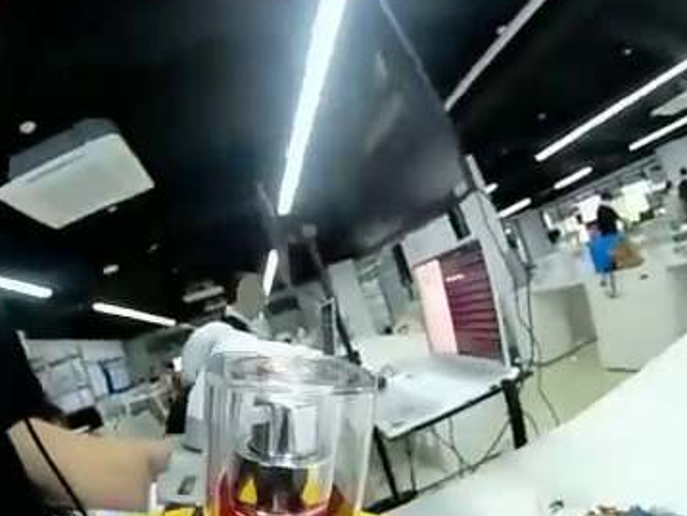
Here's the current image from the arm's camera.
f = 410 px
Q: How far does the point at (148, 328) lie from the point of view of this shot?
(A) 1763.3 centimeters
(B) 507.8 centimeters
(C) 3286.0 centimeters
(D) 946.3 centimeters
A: B
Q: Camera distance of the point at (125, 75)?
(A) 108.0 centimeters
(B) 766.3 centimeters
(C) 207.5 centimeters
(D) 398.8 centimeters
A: C
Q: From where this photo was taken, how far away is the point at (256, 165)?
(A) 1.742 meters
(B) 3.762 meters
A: B
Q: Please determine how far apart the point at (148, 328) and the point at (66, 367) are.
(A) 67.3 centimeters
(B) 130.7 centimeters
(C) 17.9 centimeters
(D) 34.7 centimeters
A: B
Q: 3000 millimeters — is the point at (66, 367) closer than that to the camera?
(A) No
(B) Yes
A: A
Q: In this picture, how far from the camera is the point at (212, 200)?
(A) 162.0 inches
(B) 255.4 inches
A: A
